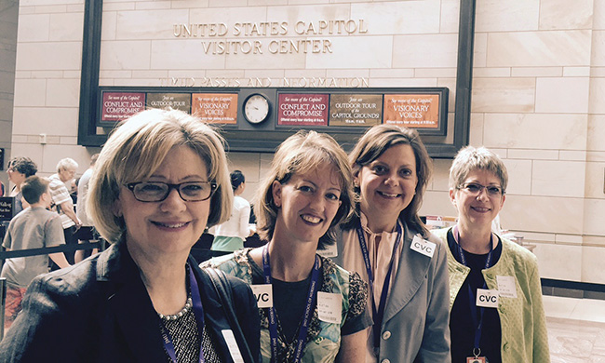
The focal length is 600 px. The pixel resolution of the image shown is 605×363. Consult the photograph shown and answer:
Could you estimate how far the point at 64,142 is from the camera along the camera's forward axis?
12031 millimetres

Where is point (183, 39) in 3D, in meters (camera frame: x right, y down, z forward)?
(-2.27, -2.71, 11.48)

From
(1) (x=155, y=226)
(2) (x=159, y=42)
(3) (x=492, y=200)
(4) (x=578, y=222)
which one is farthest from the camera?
(2) (x=159, y=42)

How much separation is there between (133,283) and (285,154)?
0.93m

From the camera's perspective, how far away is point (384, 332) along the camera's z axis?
2561 millimetres

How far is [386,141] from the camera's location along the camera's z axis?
9.07ft

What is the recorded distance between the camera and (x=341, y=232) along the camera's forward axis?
108 inches

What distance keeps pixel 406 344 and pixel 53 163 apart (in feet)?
36.0

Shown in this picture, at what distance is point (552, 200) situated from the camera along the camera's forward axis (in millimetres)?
9672

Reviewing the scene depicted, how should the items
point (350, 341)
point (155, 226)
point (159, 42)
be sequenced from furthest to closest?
1. point (159, 42)
2. point (350, 341)
3. point (155, 226)

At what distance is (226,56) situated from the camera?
11.2 meters

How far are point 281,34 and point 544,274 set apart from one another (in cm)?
613

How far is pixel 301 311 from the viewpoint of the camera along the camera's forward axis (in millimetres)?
2170

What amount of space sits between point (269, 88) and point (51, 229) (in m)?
5.49

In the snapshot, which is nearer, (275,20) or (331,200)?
(331,200)

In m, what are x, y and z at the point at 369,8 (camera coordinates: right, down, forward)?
(1.17, -3.04, 10.55)

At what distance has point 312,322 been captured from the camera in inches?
84.4

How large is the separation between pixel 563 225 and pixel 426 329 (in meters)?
7.83

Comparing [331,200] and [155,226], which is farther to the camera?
[331,200]

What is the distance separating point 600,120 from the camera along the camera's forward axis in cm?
965

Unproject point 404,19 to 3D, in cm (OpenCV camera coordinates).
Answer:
(176, -280, 1035)

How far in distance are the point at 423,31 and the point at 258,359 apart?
9.21 m

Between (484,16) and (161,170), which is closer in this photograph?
(161,170)
